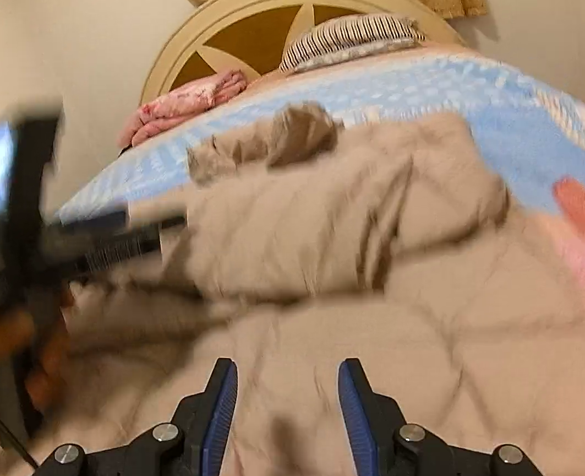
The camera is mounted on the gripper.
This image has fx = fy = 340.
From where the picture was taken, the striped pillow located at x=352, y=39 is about 1194 mm away.
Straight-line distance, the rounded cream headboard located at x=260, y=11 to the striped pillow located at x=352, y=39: 548 mm.
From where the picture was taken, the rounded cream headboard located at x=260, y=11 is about 1403 mm away.
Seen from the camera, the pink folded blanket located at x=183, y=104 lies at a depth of 1248 mm.
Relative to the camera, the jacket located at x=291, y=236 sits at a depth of 217 mm.
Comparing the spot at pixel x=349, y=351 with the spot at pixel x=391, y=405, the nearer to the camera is the spot at pixel x=391, y=405.
